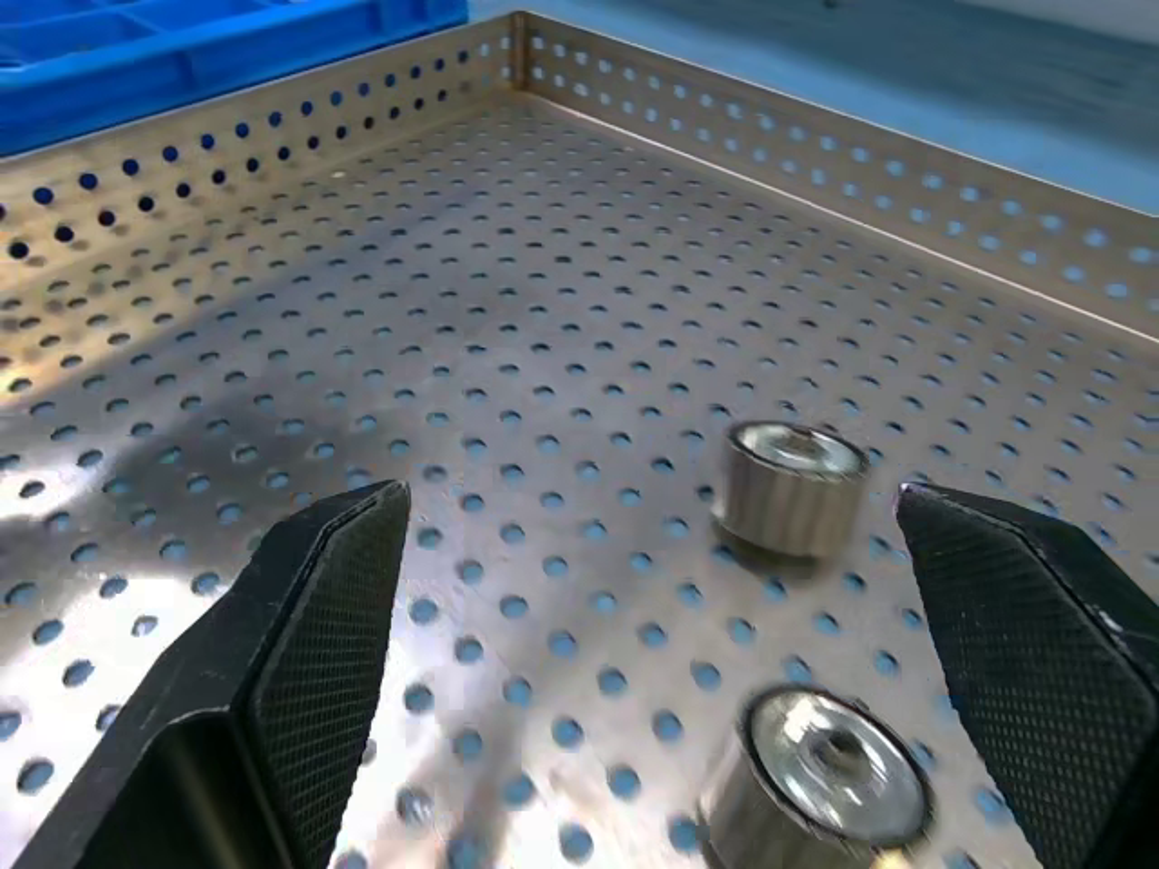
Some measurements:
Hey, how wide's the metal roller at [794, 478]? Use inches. 1.3
